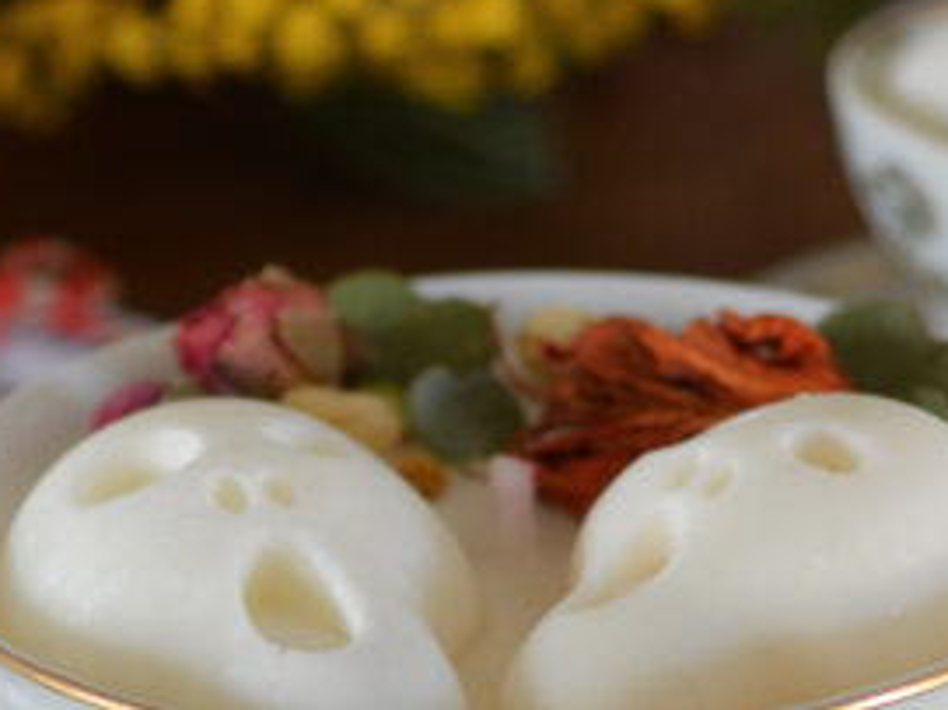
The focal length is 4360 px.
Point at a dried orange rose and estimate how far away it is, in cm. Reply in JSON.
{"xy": [662, 393], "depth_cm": 38.8}
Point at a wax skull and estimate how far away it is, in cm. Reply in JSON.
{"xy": [778, 568], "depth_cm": 34.9}
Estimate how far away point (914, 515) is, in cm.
35.2
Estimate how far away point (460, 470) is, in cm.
39.5
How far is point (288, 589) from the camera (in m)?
0.351
